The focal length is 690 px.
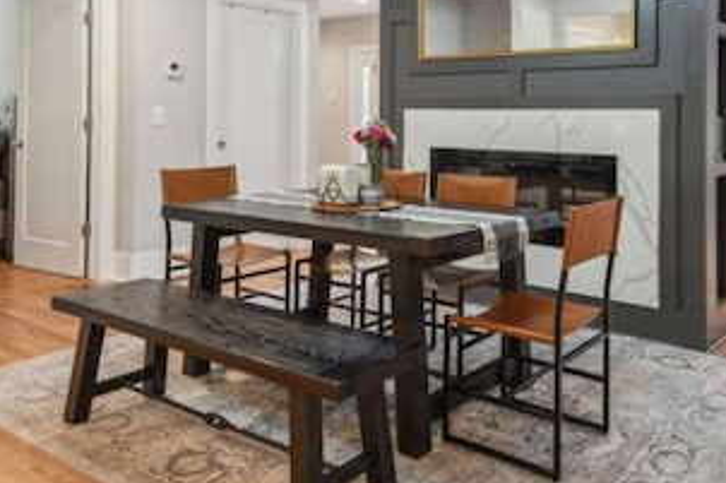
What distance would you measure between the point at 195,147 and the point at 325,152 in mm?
4655

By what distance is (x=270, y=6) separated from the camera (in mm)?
5623

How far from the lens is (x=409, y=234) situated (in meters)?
2.30

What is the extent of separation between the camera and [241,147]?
225 inches

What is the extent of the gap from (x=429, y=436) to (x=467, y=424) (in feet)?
0.92

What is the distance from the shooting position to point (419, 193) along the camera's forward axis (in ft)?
12.1

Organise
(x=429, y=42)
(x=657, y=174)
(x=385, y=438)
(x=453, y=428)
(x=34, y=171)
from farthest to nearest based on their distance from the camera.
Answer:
(x=34, y=171) > (x=429, y=42) > (x=657, y=174) > (x=453, y=428) > (x=385, y=438)

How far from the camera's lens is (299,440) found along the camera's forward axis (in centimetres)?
201

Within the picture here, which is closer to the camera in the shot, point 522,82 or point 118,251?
point 522,82

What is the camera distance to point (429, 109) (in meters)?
4.46

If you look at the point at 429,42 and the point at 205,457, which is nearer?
the point at 205,457

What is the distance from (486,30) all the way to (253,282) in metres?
2.31

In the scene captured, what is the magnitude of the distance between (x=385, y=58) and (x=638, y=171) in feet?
6.46

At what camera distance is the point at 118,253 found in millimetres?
5063

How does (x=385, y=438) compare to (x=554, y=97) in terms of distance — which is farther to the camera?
(x=554, y=97)

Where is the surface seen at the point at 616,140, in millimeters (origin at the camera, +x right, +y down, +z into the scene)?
(1373, -542, 3552)

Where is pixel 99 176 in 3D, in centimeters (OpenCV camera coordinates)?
(-176, -48, 499)

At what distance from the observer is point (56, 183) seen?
526 centimetres

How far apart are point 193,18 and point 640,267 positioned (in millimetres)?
3585

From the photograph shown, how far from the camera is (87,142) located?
16.5ft

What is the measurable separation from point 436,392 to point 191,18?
140 inches

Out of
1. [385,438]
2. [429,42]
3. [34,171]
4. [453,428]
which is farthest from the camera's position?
[34,171]

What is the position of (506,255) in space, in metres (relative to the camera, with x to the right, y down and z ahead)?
(0.52, 0.05, 2.47)
